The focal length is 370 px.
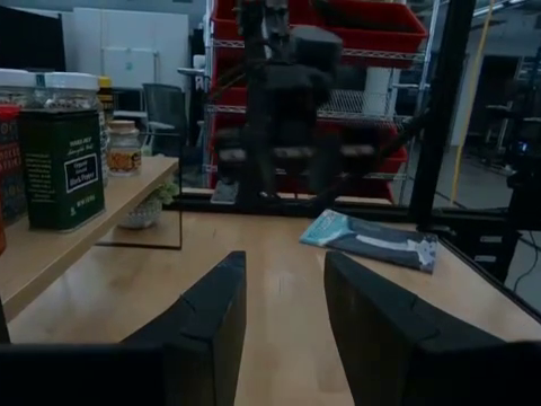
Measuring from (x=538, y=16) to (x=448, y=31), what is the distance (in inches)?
198.07

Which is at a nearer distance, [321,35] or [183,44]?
[321,35]

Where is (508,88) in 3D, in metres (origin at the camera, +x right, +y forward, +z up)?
(2.934, 4.589, 1.410)

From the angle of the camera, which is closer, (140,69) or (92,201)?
(92,201)

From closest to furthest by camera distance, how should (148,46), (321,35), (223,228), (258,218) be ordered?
(321,35), (223,228), (258,218), (148,46)

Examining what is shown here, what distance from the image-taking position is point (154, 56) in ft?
14.785

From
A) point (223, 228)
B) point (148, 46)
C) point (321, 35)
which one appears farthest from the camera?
point (148, 46)

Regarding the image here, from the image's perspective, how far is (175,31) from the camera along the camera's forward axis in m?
4.450

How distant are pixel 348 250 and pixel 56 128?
479 millimetres

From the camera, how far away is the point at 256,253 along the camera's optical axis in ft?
1.887

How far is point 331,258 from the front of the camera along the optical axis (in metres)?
0.101

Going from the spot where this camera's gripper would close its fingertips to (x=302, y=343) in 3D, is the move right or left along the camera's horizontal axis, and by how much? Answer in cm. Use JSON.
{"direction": "right", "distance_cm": 2.7}

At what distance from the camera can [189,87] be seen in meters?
3.960

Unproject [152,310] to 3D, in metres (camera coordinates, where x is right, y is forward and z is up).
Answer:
(-0.133, 0.404, -0.121)

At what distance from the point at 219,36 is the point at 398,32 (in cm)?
90.1

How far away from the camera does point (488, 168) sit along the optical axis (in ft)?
14.956

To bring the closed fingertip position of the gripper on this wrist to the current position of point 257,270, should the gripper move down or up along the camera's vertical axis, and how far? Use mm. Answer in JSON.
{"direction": "down", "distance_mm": 75}

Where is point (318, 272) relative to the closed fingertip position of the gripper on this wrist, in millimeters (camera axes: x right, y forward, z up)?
(63, 422, -80)

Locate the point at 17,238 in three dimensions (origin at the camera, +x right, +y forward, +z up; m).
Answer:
(-0.165, 0.229, -0.023)

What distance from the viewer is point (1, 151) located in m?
0.226

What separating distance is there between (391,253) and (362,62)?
1503mm

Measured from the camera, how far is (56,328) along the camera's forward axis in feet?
1.176

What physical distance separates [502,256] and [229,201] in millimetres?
607

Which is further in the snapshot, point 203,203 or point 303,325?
point 203,203

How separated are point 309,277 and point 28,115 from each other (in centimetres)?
38.7

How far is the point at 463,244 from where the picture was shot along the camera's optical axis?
797mm

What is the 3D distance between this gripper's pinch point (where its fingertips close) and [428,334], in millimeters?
53
